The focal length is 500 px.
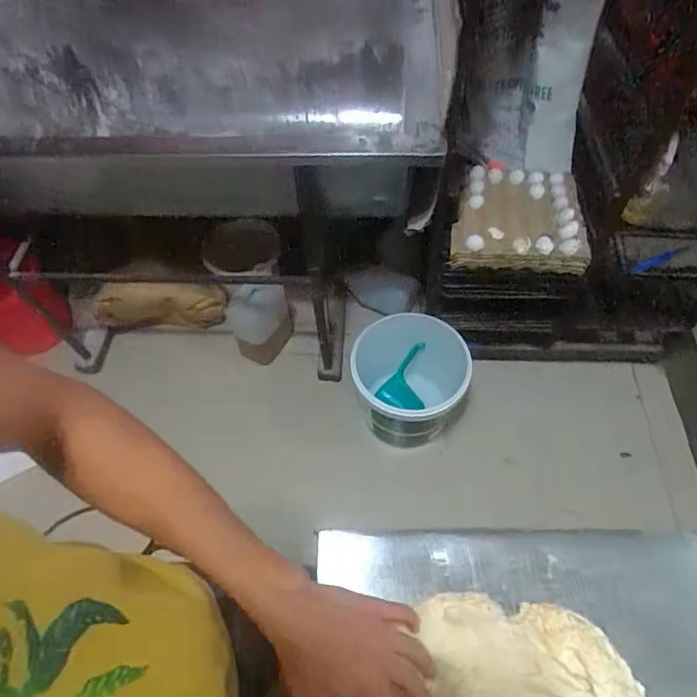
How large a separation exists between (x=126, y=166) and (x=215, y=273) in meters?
0.459

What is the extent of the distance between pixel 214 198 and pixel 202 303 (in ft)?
1.744

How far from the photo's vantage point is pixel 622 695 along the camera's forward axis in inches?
17.13

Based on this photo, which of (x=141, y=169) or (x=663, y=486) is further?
(x=663, y=486)

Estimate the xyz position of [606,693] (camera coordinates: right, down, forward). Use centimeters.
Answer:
(22.6, 30.2, 43.7)

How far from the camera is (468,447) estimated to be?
184.4 centimetres

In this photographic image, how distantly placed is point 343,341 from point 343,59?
922mm

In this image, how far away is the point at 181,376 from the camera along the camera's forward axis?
1.801 m

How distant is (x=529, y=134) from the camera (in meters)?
1.298

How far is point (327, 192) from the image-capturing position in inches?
44.87

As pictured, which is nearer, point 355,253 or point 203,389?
point 355,253

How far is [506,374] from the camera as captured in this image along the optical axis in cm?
176.3

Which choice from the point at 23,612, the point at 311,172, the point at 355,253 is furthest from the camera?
the point at 355,253

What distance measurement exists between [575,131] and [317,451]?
124.4 centimetres

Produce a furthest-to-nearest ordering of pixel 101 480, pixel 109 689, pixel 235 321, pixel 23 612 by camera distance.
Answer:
pixel 235 321
pixel 101 480
pixel 109 689
pixel 23 612

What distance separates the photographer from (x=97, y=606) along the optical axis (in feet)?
0.855

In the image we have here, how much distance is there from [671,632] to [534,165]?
121.5 centimetres

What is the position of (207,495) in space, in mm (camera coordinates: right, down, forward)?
(-112, 117, 397)

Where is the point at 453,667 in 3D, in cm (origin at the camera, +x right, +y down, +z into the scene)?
(9.9, 29.9, 46.7)

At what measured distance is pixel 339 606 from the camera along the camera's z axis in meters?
0.431

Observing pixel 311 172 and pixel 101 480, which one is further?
pixel 311 172

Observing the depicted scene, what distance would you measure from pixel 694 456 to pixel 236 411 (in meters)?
1.575

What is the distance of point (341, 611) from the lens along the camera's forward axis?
0.430 m
